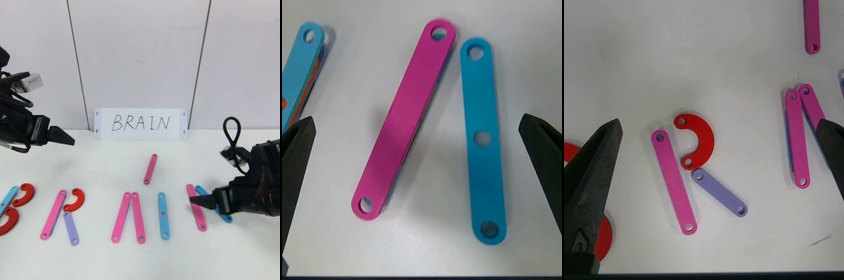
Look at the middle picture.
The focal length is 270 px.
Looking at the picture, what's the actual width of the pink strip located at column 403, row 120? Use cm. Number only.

2.1

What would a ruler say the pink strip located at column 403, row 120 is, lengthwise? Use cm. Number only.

12.9

